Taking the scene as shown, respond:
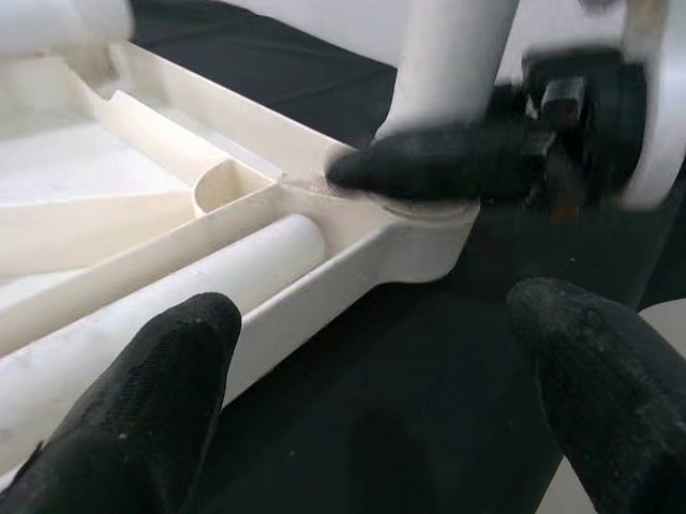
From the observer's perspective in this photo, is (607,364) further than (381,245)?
No

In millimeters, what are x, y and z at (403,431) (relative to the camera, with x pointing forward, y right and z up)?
(166, 22, -67)

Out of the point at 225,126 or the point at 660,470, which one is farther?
the point at 225,126

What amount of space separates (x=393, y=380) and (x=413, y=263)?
0.059 metres

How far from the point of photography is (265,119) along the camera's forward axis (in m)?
0.287

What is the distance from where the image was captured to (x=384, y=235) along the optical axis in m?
0.188

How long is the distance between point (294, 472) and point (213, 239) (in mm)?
103

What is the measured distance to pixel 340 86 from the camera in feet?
1.434

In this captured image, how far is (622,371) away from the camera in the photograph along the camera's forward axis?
0.064 meters

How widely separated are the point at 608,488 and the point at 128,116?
33.3cm

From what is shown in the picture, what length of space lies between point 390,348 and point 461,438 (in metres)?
0.047

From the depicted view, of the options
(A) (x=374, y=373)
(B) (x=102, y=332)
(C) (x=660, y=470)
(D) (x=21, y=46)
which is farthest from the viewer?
(D) (x=21, y=46)

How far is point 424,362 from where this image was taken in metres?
0.190

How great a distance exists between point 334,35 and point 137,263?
528mm

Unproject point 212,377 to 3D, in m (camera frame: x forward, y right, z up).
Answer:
(0.079, -0.024, -0.022)

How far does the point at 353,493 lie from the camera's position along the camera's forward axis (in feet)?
0.480

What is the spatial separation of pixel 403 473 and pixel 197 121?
0.295 meters

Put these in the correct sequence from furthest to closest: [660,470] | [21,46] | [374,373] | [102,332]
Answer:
[21,46]
[374,373]
[102,332]
[660,470]

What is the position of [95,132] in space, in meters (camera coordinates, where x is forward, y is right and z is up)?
(0.314, -0.182, 0.090)

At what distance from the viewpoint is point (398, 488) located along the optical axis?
15.0cm

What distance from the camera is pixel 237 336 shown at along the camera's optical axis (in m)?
0.096

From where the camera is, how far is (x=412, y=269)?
0.216 metres

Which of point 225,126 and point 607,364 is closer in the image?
point 607,364
